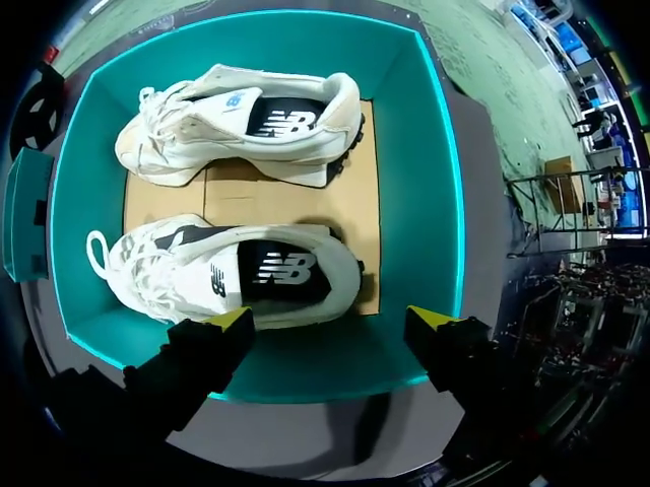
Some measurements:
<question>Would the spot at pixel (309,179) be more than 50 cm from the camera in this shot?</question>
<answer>No</answer>
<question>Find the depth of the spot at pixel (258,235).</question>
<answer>14 cm</answer>
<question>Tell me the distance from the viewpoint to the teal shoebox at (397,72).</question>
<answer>17 cm</answer>
